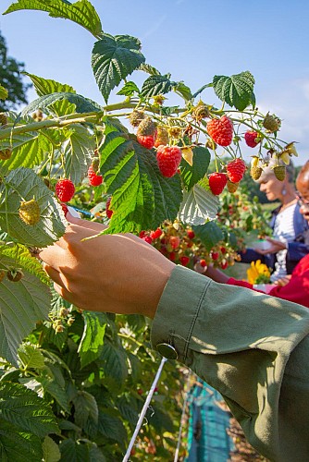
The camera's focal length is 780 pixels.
[INFO] Euclidean distance the spot at [145, 207] to the jacket cuff seen at [178, 312]: 12.6 cm
[INFO] camera depth of the jacket cuff: 85.6 cm
[INFO] depth reading for the spot at [82, 164]: 96.5 cm
[INFO] camera range to the spot at [140, 278]: 86.7 cm
[INFO] the spot at [12, 181] depth from viewpoint: 82.3 cm
[INFO] dist the spot at [140, 278] to the spot at [82, 164]: 18.2 cm
[INFO] the spot at [145, 207] observed depth: 81.7 cm
